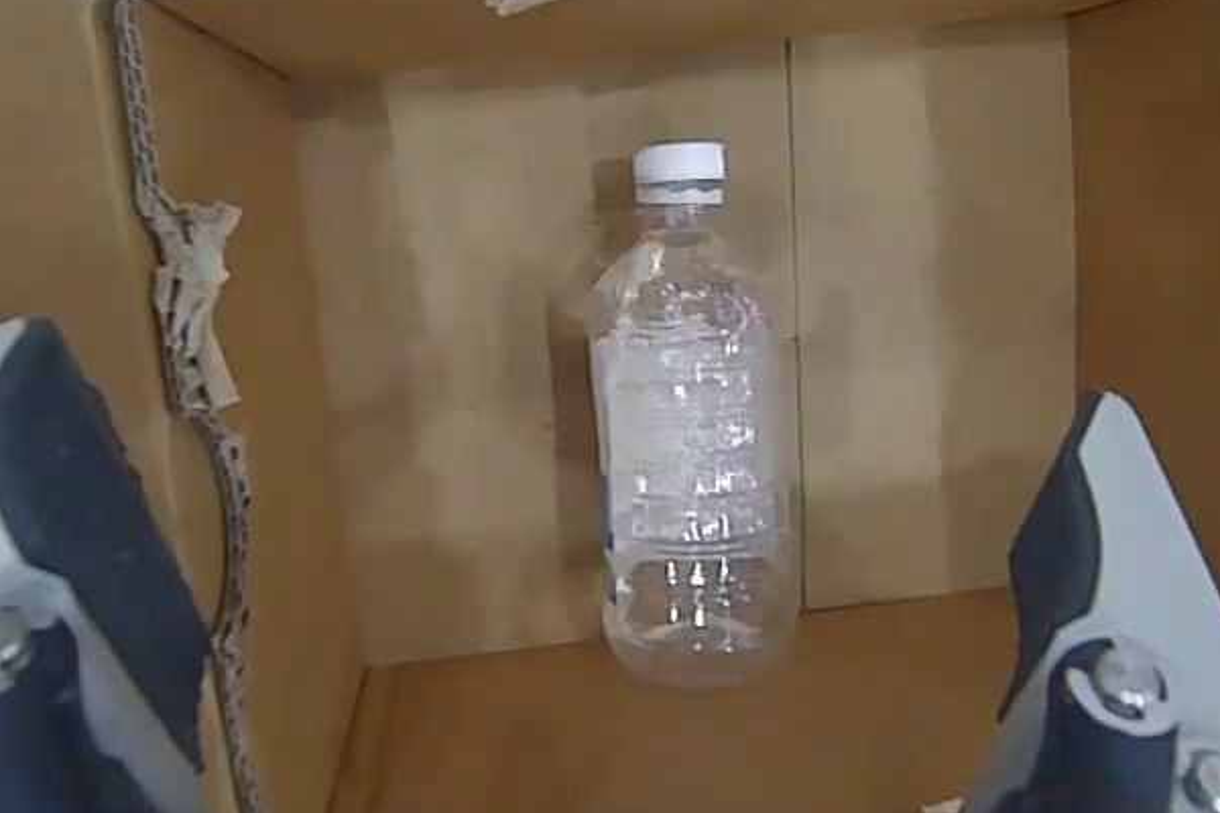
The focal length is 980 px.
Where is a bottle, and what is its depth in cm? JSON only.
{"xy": [684, 356], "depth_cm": 33.6}
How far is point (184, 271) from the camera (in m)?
0.211
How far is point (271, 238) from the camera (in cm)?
29.2
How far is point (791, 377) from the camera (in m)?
0.375
